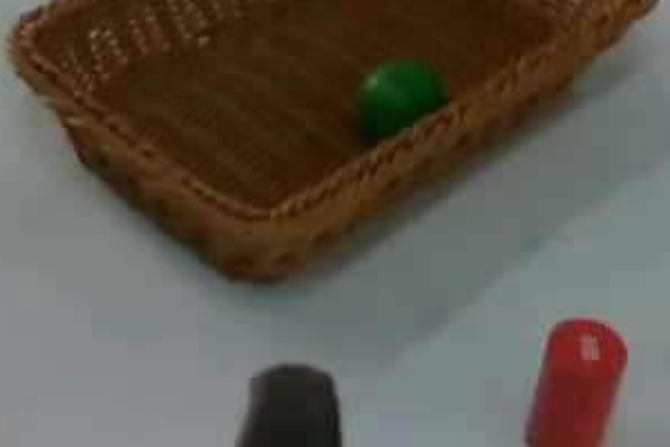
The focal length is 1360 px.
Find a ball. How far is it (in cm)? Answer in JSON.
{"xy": [400, 99], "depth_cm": 63.8}
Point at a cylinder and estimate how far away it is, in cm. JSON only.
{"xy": [575, 394], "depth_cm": 51.2}
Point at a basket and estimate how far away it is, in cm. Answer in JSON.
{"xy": [135, 157], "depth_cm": 58.2}
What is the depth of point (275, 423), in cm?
10.4
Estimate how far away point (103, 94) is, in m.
0.685
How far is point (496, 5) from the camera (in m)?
0.762
